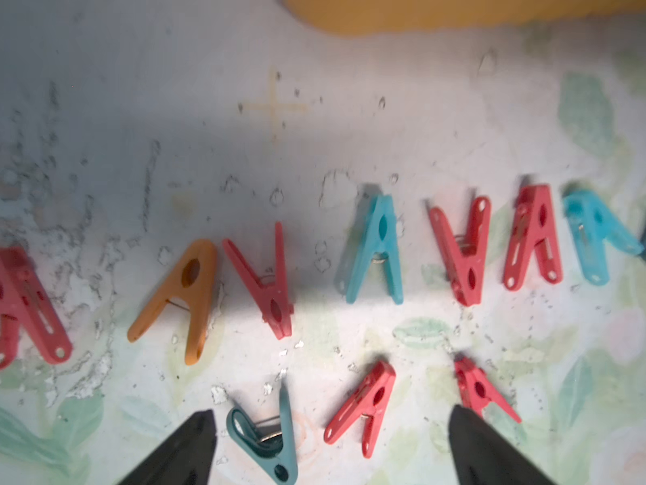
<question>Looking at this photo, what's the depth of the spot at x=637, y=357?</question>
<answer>~7.0 inches.</answer>
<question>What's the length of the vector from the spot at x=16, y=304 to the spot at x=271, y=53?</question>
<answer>~6.3 inches.</answer>
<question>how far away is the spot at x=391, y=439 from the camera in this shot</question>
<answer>~6.6 inches.</answer>
